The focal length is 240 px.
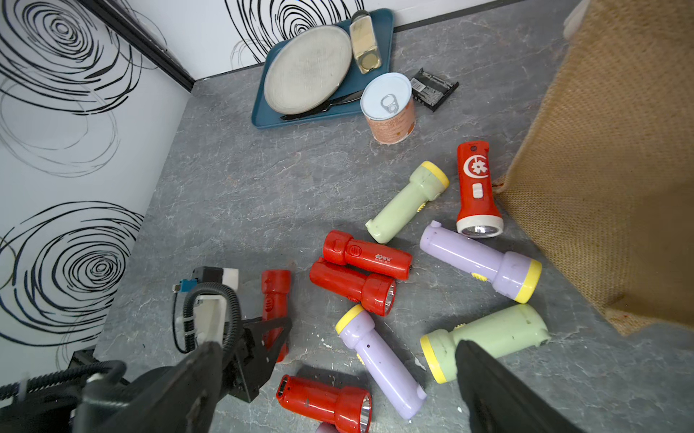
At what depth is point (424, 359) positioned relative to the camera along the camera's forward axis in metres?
0.296

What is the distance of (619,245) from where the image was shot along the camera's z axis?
0.213 meters

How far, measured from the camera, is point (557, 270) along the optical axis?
269 mm

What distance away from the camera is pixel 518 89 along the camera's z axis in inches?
13.47

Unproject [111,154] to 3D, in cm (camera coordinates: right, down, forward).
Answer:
(-57.5, -14.3, 61.0)

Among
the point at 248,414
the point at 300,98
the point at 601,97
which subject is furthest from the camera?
the point at 300,98

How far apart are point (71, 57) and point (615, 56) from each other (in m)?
0.888

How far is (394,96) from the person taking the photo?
1.145 feet

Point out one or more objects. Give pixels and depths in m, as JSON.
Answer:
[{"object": "pale green flashlight", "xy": [496, 333], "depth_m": 0.248}, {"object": "orange-red flashlight", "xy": [477, 191], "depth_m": 0.290}, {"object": "lilac flashlight", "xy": [380, 363], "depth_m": 0.282}]

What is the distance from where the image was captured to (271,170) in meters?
0.489

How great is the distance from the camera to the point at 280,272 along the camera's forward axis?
1.242ft

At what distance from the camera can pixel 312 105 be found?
460mm

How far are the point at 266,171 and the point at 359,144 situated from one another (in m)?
0.198

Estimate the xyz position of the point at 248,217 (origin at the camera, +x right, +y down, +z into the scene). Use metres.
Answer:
(-0.181, 0.003, 0.479)

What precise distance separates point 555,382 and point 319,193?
369 millimetres

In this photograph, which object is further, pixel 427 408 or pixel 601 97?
pixel 427 408

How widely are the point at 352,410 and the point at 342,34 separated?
0.583m

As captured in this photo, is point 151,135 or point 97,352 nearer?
point 97,352
